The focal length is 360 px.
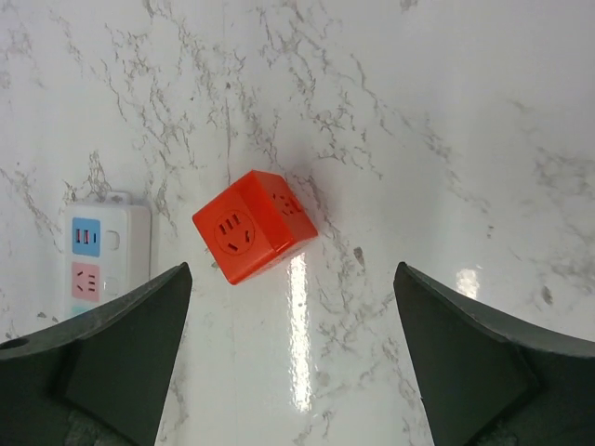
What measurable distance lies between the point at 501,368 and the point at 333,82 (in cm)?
25.2

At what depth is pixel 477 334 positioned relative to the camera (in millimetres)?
83

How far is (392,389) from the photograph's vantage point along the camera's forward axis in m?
0.279

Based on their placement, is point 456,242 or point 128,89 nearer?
point 456,242

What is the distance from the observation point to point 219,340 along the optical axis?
1.069 feet

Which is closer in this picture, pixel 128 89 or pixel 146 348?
pixel 146 348

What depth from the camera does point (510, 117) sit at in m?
0.245

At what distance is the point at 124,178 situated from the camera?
352 mm

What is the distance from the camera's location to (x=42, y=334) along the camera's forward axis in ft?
0.273

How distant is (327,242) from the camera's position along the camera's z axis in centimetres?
29.0

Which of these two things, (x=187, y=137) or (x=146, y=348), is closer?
(x=146, y=348)

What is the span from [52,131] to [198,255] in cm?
21.7

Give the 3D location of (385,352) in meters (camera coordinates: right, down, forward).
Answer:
(0.069, 0.099, 0.279)

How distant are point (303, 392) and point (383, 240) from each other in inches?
5.68

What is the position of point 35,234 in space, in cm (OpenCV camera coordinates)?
(-28.6, 1.2, 39.5)

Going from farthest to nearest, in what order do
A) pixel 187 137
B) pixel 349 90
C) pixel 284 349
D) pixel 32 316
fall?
pixel 32 316, pixel 187 137, pixel 284 349, pixel 349 90

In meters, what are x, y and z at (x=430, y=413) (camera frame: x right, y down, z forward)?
(0.042, 0.060, 0.113)

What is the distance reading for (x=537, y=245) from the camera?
9.58 inches

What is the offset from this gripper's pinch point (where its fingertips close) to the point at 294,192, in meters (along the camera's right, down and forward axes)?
(0.001, -0.046, 0.148)

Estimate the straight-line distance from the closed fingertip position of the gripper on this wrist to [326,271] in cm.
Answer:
14.6

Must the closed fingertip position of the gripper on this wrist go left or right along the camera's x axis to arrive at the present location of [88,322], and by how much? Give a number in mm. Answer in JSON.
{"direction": "left", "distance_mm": 49}

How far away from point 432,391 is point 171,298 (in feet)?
0.299

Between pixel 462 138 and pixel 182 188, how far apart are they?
235 millimetres

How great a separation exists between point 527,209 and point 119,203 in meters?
0.345

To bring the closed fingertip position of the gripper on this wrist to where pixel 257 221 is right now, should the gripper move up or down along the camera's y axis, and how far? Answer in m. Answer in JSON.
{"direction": "up", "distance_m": 0.022}

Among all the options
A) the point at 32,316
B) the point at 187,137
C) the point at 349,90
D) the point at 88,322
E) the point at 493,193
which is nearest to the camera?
the point at 88,322

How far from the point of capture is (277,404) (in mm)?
311
